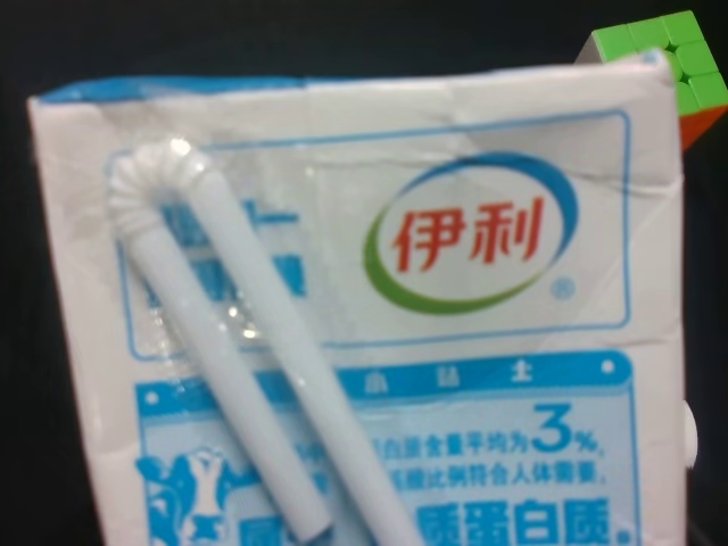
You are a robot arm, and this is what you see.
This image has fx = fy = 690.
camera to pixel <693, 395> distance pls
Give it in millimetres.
Its depth is about 393 mm.
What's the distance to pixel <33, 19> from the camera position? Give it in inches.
Roughly 15.4 in from the viewpoint.
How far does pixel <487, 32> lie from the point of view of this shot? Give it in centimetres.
It's roughly 41.9 cm from the lens.
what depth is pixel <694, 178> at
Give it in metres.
That's 0.434 m.
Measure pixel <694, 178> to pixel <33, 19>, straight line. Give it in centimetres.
Estimated: 40.0 cm.
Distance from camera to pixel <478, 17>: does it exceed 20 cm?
Yes.
